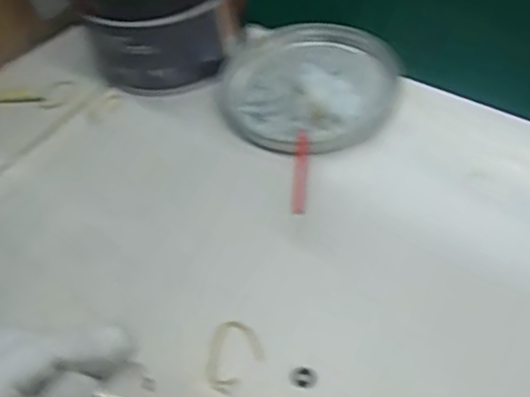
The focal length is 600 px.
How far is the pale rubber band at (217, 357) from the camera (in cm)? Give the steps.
Endpoints: (208, 381), (256, 334)
True span ~ 3.6 cm
Apparent span = sqrt((256 - 208)**2 + (381 - 334)**2) = 67 px
Distance from the camera = focal length * true span / apparent span = 600 * 3.6 / 67 = 32.2 cm
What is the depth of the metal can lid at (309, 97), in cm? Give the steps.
Endpoints: (218, 89), (398, 89)
True span ~ 13.6 cm
Apparent span = 398 - 218 = 180 px
Distance from the camera = focal length * true span / apparent span = 600 * 13.6 / 180 = 45.3 cm
